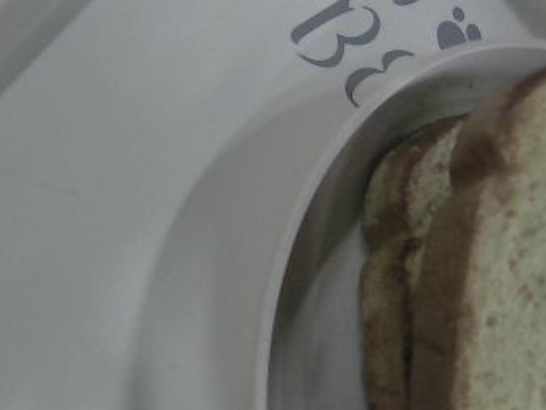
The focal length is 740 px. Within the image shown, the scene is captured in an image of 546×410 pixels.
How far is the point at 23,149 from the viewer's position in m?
0.17

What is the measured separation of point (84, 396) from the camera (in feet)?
0.56

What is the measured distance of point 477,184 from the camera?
6.55 inches

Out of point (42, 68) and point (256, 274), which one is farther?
point (256, 274)

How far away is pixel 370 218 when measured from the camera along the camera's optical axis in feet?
0.67

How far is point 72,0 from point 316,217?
0.09m

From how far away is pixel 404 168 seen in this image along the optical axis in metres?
0.20

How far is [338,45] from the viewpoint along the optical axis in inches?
8.59

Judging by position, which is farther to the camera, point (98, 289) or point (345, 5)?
point (345, 5)

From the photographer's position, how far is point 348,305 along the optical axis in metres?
0.21

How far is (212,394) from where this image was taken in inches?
7.35

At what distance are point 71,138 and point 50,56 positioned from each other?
2.0cm

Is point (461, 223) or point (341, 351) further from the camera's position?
point (341, 351)

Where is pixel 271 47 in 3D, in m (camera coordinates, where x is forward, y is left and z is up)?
(0.207, 0.000, 0.044)

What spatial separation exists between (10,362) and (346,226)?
9.4cm

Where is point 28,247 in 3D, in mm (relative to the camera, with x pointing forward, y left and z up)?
(169, 56, -10)

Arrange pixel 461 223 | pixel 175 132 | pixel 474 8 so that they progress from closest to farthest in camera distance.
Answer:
pixel 461 223
pixel 175 132
pixel 474 8

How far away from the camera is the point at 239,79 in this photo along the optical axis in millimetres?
201

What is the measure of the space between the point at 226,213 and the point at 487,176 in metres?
0.07

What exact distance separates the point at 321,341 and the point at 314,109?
0.06 m

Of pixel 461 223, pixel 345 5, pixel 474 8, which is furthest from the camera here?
pixel 474 8

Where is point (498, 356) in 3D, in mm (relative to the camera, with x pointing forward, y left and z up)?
(159, -47, -31)

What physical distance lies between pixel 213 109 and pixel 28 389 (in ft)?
0.27
